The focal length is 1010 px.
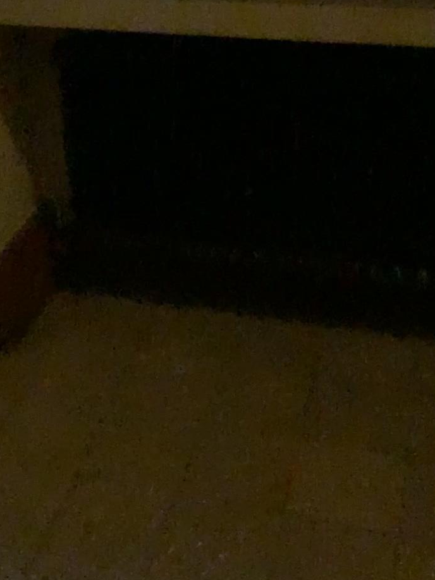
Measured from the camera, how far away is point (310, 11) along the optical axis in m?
1.74

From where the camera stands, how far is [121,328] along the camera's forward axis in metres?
2.39

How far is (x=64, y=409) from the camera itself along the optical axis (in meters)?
2.14

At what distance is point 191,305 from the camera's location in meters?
2.46

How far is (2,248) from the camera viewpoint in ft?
7.47

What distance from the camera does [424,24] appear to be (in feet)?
5.62

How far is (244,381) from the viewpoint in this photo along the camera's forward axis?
222 cm

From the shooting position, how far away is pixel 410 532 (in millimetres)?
1861

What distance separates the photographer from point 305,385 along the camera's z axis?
2.20 m
